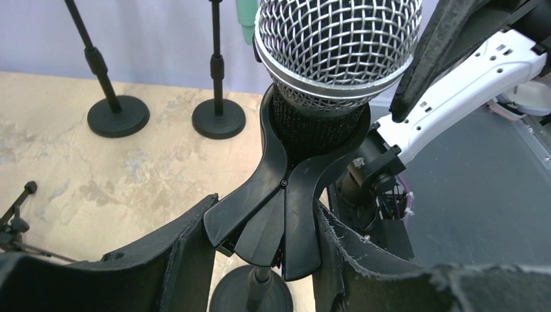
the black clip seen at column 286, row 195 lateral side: right
